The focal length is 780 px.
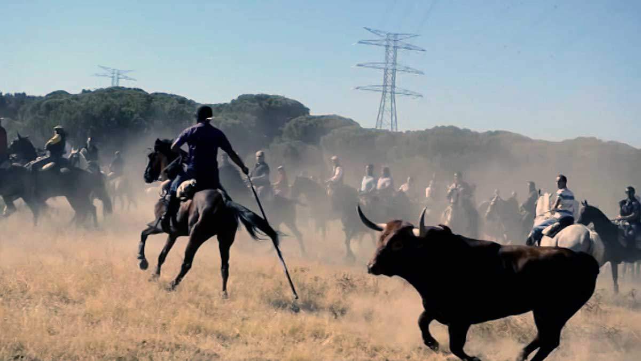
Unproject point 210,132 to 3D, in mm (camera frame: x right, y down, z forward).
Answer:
(-1504, -651, 10719)

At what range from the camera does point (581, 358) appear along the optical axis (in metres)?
9.76

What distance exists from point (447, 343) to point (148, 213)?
1887 centimetres

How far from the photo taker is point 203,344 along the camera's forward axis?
8195 mm

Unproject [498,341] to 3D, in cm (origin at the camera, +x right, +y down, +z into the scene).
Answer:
(228, 205, 999)

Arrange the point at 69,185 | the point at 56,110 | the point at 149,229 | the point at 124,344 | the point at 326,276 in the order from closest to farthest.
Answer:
1. the point at 124,344
2. the point at 149,229
3. the point at 326,276
4. the point at 69,185
5. the point at 56,110

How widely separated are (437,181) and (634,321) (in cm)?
3512

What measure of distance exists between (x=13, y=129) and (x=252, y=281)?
52304 mm

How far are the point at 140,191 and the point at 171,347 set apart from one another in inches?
936

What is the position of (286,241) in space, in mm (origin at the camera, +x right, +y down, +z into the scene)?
(-969, 1713, 22000)

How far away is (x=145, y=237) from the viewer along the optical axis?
11.7 metres

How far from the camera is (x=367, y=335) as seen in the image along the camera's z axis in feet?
31.1

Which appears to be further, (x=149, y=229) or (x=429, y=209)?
(x=429, y=209)

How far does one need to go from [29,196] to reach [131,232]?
119 inches

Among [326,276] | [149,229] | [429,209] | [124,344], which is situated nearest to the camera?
[124,344]

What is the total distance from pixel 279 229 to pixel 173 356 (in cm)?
1545

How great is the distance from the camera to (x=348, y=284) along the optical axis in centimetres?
1255

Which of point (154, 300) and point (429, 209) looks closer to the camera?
point (154, 300)

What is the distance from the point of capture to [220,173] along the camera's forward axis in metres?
19.4

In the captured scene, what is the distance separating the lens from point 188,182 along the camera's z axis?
426 inches

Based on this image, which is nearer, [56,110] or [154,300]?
[154,300]

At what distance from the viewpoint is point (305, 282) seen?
40.9ft

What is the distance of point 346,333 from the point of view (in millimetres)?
9281
